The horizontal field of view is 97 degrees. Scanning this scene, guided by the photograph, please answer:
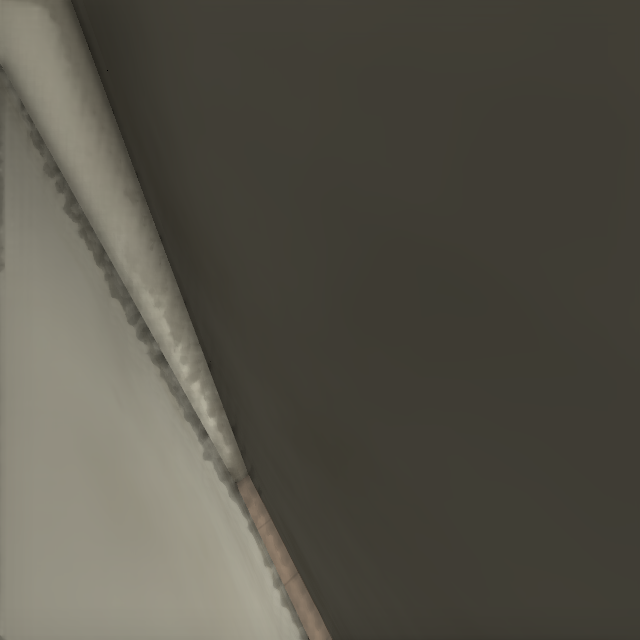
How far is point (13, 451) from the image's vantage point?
6.0cm

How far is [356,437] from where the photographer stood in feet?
0.53

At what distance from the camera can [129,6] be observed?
7.26 inches

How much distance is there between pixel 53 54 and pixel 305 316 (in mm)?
524

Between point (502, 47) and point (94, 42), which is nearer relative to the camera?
point (502, 47)

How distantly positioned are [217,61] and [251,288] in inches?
4.97

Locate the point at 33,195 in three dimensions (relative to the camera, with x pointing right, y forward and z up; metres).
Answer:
(-0.192, 0.188, 0.084)

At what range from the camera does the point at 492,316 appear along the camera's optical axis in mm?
66

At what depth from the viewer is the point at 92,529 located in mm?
75

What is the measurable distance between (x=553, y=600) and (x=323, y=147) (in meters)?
0.16

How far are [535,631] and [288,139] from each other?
19.8cm

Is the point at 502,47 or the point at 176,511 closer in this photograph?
the point at 502,47

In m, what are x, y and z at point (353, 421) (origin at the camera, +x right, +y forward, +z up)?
(0.019, 0.155, -0.056)

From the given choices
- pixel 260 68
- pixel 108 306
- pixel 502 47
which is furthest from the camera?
pixel 108 306

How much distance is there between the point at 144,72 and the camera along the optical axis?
215mm

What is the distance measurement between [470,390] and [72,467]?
0.379ft

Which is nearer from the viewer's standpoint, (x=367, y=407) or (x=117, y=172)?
(x=367, y=407)

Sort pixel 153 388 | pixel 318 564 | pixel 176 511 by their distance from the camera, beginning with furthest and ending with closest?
pixel 318 564, pixel 153 388, pixel 176 511

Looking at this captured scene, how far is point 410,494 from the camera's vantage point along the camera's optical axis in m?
0.14

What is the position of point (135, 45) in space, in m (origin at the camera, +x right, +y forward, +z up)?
(-0.136, 0.207, 0.203)

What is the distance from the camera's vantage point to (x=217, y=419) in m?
1.24

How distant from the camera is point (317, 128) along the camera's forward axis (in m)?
0.09

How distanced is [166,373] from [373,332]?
59.3 cm
